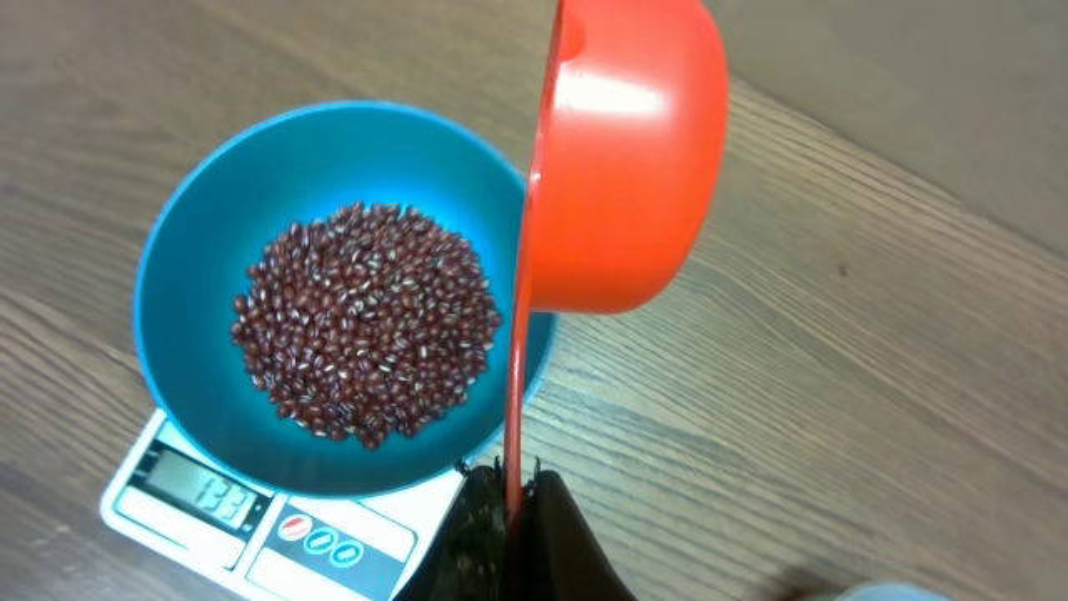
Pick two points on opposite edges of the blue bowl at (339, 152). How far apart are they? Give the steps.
Actual span ≈ 16.3 cm
Edge pixels: (306, 495), (342, 102)
Span in the image = sqrt((342 - 306)^2 + (495 - 102)^2) = 395 px
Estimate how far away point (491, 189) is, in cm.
25.4
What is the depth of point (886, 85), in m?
0.421
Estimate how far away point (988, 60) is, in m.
0.444
